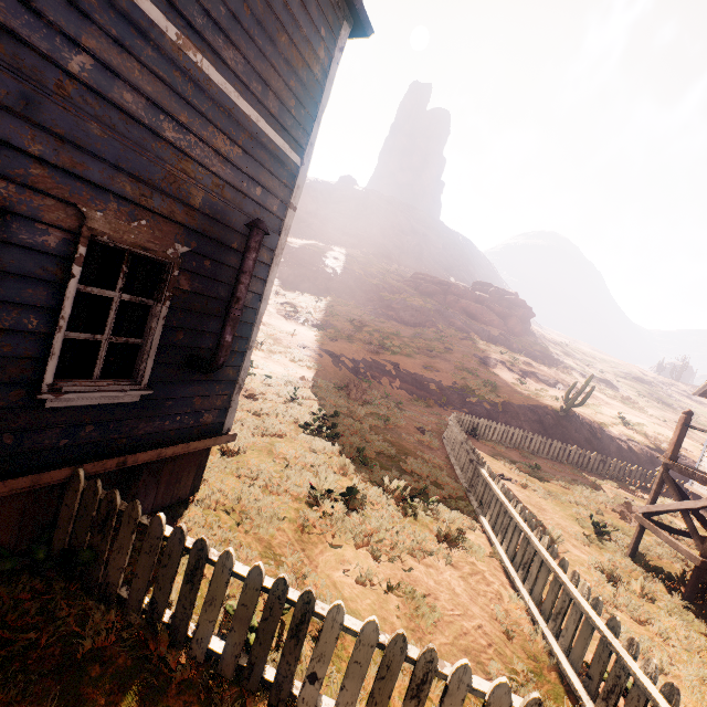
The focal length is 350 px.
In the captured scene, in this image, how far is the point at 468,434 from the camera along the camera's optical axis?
15797 mm

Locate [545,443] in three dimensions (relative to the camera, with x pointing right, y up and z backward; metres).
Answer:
(10.02, -4.71, -18.48)

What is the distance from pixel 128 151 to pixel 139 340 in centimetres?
176

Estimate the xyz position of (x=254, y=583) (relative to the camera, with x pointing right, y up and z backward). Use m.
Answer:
(-0.81, -1.89, -2.91)

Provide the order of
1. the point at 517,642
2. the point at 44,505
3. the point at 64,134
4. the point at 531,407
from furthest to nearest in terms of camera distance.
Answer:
1. the point at 531,407
2. the point at 517,642
3. the point at 44,505
4. the point at 64,134

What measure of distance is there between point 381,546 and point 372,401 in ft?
33.6

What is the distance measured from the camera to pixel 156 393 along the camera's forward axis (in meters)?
4.01

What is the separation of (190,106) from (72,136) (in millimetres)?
1158

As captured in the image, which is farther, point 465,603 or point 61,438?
point 465,603

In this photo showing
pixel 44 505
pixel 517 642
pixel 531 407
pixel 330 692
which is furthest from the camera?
pixel 531 407

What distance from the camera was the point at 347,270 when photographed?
45.3 meters

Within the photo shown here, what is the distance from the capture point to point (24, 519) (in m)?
3.32

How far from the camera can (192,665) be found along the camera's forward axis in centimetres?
306

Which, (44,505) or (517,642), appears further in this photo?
(517,642)

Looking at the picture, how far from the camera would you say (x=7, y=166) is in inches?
95.0

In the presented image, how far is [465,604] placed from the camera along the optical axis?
480 centimetres

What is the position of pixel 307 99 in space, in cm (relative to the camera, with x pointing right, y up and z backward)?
(-60, 333, -464)

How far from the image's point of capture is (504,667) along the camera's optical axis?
4031 millimetres

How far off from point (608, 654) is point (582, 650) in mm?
383

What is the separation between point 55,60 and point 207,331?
2629 millimetres

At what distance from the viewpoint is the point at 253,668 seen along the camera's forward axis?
9.56 ft

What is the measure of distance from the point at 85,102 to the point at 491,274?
84.9 m

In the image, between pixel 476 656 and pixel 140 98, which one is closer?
pixel 140 98
